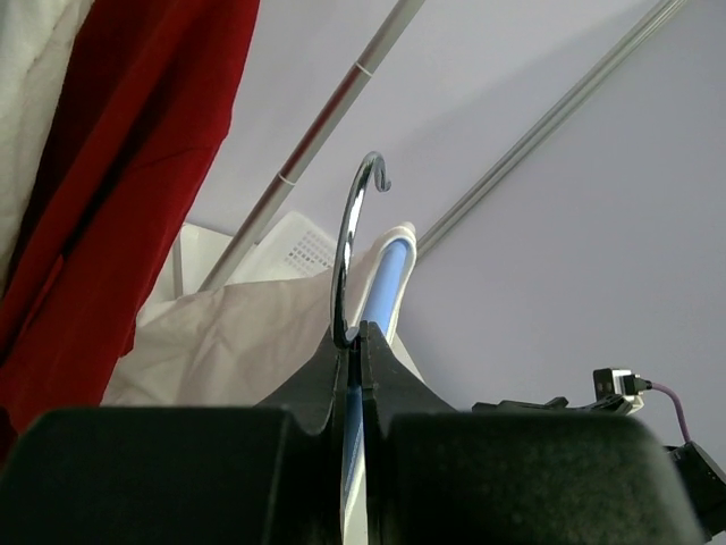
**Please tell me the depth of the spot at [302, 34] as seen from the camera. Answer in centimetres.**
61.3

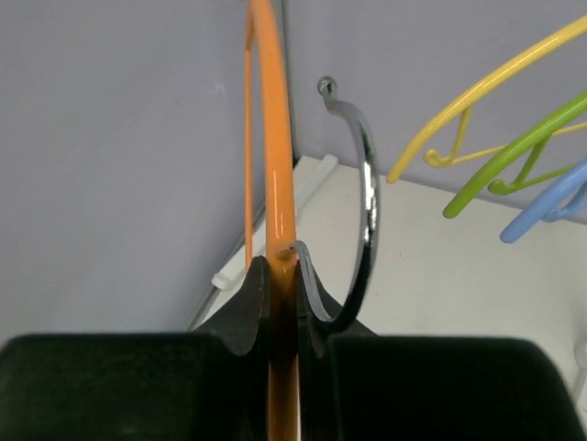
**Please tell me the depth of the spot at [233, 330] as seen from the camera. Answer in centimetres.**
7.8

